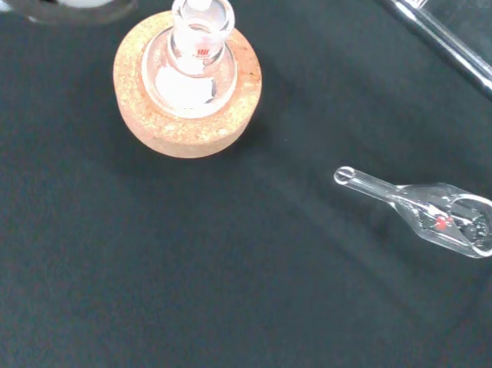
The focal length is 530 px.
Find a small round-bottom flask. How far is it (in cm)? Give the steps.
Position in the image: (187, 81)
Endpoints: (154, 16), (221, 150)
Apparent size = √((221 - 154)² + (150 - 16)²) = 150 px
Physical size ≈ 8.2 cm
Depth = focal length · physical size / apparent size = 530 · 8.2 / 150 = 29.0 cm
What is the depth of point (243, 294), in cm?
29.2
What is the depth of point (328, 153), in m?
0.325
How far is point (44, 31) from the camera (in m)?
0.304
